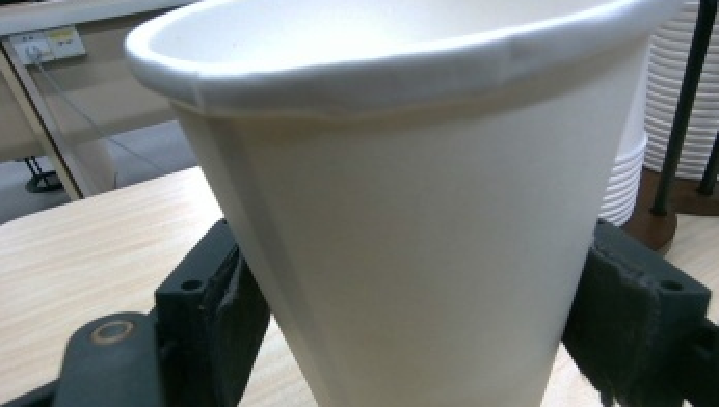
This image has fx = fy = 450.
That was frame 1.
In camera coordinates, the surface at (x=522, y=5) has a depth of 7 cm.
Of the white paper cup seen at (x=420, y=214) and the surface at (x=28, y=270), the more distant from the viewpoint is the surface at (x=28, y=270).
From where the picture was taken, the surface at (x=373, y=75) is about 3 cm away.
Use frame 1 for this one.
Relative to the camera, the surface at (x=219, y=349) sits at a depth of 7 cm.
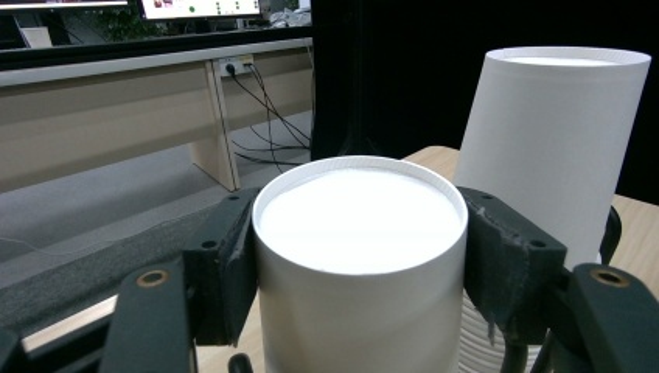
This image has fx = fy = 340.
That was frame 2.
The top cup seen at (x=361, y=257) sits 7 cm from the camera.
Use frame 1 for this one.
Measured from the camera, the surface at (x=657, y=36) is 25 cm away.
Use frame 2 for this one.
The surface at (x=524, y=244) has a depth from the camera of 7 cm.
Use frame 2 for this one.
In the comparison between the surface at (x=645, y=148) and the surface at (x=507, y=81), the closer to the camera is the surface at (x=507, y=81).
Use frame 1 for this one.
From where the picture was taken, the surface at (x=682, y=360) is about 6 cm away.
